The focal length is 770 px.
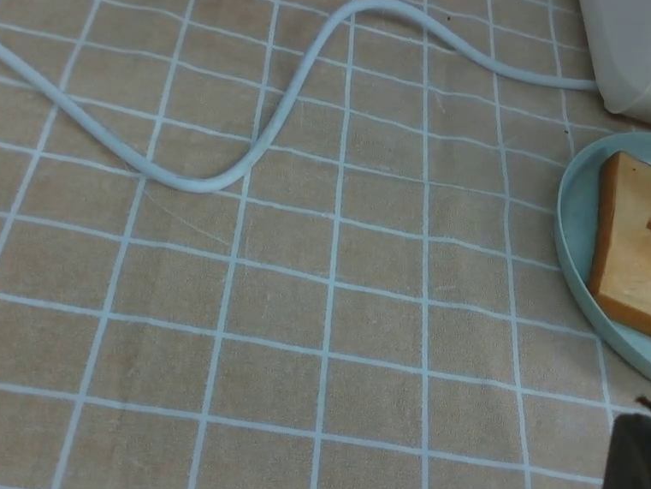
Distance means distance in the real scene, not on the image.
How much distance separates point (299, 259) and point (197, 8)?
6.91 inches

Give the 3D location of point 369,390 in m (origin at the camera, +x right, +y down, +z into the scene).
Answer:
(0.020, 0.066, 0.346)

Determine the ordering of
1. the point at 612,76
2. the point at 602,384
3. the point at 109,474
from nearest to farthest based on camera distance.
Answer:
the point at 109,474, the point at 602,384, the point at 612,76

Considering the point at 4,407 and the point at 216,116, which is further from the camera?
the point at 216,116

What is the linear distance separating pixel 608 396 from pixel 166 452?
219mm

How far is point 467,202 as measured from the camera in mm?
428

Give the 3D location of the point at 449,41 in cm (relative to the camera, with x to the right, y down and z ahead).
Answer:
(8.0, -13.1, 50.0)

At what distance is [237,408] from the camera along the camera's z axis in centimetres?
32.1

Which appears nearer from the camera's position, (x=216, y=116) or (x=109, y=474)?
(x=109, y=474)

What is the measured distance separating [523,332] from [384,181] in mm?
111

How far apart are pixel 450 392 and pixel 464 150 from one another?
15.9cm

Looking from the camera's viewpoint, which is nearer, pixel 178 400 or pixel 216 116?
pixel 178 400

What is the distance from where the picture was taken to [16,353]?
0.306 m

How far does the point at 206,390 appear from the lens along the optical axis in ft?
1.054

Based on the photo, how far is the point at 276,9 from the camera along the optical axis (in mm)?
479

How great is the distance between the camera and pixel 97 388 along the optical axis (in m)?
0.307

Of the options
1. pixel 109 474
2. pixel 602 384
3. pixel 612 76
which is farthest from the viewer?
pixel 612 76

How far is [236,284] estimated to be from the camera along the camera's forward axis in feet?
1.166

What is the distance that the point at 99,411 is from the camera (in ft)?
0.991

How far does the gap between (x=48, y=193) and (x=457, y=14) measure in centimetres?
30.4

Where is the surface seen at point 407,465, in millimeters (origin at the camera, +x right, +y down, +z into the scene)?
(36, 96, 331)

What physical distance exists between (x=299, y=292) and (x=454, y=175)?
0.131 metres

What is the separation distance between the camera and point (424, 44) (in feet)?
1.648
